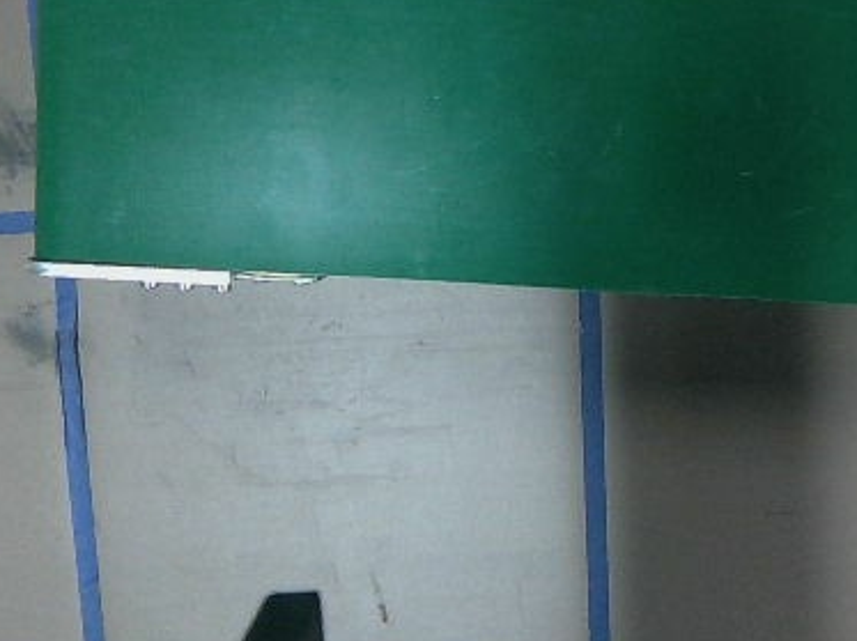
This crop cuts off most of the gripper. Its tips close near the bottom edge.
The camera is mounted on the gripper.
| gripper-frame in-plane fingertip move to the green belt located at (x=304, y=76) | left by 111 mm, up by 89 mm |
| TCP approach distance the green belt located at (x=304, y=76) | 263 mm |
